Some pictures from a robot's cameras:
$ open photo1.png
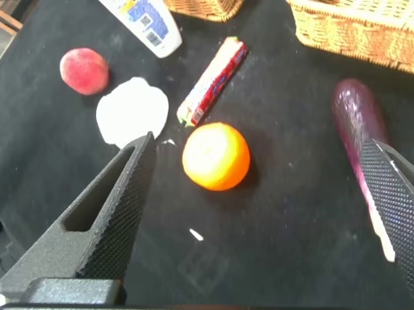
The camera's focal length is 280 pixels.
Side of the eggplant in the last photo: right.
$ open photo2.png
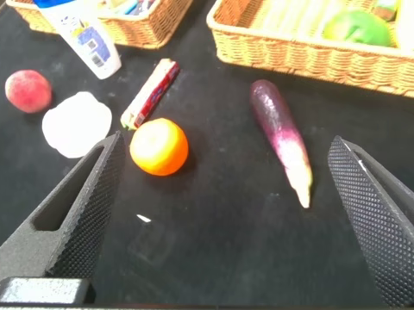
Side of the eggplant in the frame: right.
